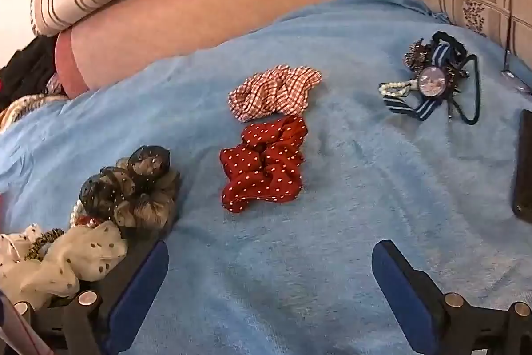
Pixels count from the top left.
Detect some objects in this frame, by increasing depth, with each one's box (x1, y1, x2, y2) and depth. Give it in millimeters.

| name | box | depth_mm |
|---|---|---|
| black sheer scrunchie | [79, 146, 179, 230] | 209 |
| red polka dot scrunchie | [220, 116, 308, 213] | 215 |
| red polka dot scrunchie | [228, 64, 322, 122] | 269 |

